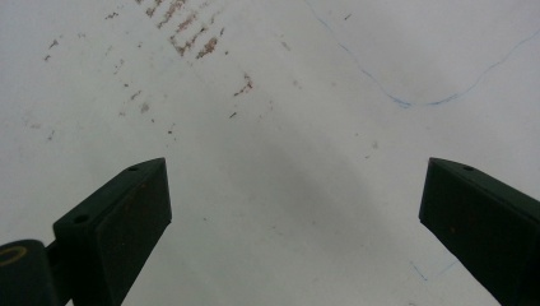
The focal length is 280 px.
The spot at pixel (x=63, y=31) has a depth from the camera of 0.180 meters.
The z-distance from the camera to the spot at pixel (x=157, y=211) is 0.083 meters.
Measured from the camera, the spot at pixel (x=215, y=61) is 0.170 meters away.
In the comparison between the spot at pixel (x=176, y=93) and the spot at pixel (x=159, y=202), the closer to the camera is the spot at pixel (x=159, y=202).
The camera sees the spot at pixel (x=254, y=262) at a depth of 0.169 meters.
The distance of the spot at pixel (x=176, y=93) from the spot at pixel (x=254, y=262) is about 0.115 meters.
